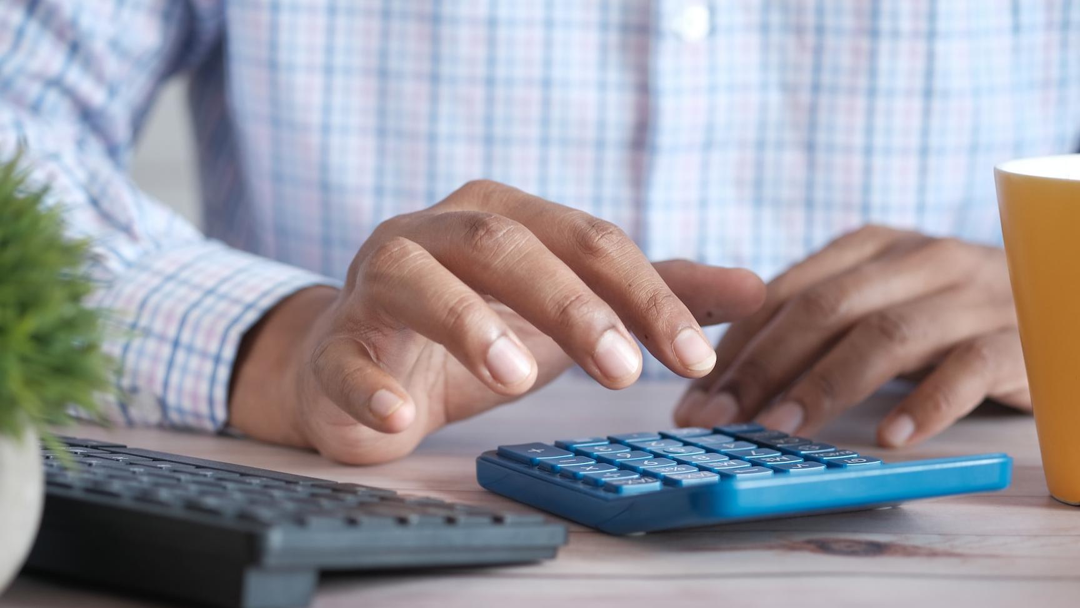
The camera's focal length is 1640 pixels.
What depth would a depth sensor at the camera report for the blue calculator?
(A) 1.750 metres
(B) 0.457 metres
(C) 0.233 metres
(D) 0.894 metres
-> (B)
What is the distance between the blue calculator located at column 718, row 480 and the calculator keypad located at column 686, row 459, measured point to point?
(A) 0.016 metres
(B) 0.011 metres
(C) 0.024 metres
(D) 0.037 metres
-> (D)
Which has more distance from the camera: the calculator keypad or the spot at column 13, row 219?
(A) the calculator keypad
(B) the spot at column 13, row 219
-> (A)
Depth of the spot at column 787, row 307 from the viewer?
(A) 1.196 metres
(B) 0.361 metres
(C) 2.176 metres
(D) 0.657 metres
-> (D)
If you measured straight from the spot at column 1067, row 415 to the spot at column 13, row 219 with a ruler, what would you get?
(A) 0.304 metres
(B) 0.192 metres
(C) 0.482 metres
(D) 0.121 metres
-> (A)
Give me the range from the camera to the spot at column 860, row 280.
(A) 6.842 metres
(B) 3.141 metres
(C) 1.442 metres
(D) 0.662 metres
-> (D)
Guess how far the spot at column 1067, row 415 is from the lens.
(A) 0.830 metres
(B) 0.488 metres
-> (B)
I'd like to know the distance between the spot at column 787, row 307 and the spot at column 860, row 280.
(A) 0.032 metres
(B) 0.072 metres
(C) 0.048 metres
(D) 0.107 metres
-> (A)
